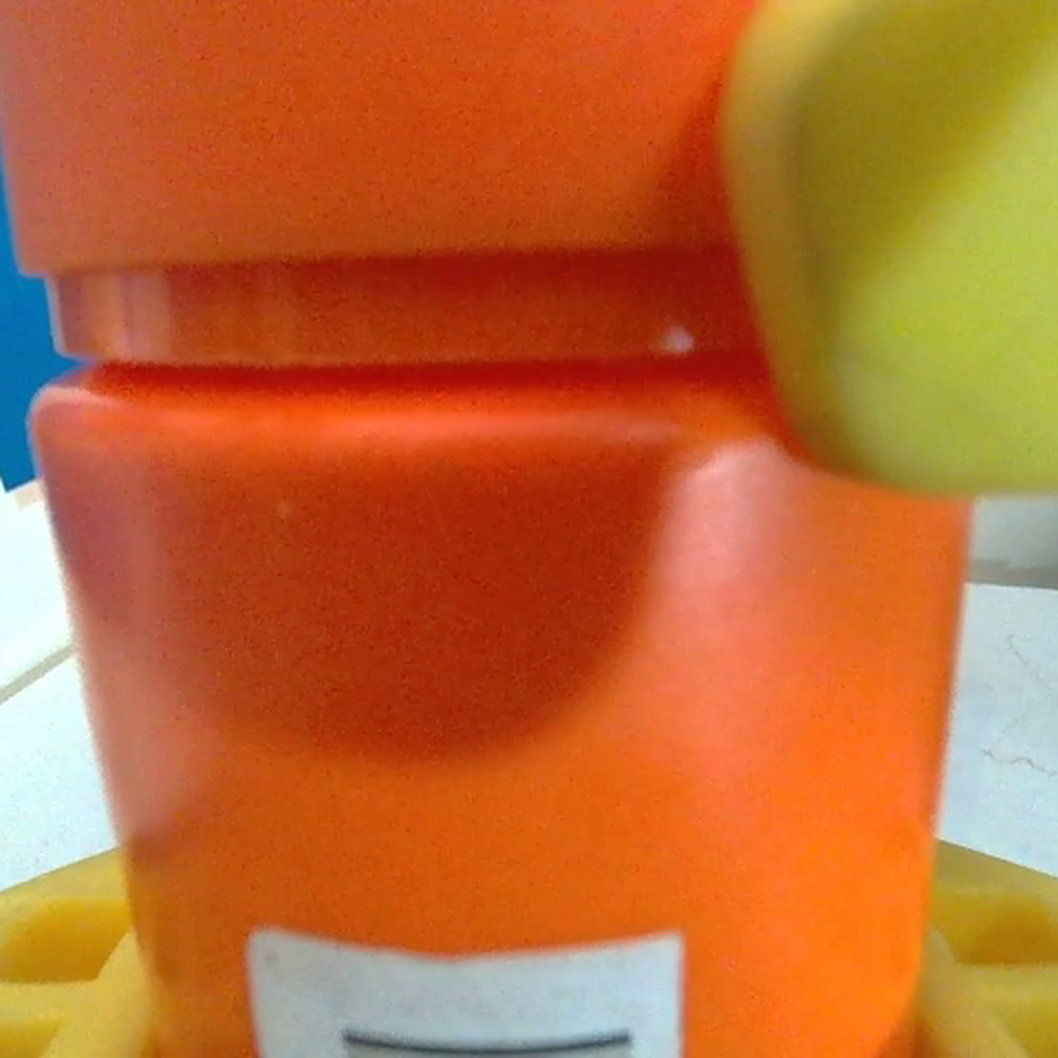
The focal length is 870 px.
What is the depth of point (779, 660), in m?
0.048
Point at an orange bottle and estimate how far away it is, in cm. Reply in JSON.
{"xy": [516, 695], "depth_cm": 4.6}
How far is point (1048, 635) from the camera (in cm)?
54.2
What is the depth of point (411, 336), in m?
0.046
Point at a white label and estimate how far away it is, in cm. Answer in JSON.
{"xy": [331, 1001], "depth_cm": 5.2}
